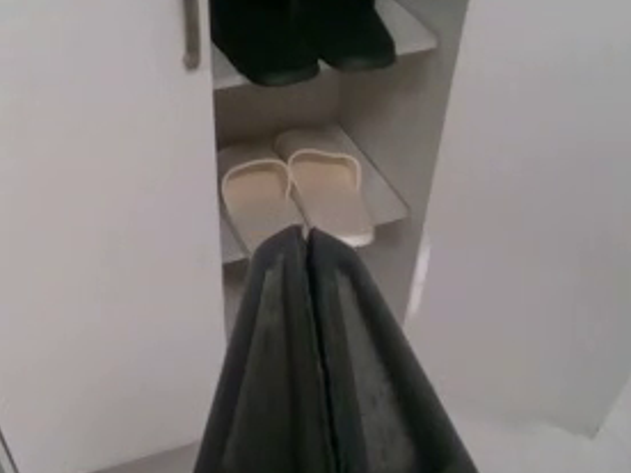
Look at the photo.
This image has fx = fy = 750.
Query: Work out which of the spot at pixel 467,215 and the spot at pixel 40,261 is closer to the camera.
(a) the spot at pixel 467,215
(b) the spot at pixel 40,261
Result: b
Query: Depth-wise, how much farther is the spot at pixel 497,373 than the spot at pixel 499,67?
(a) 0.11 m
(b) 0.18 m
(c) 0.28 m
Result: c
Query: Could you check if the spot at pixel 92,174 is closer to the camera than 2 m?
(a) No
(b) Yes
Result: b
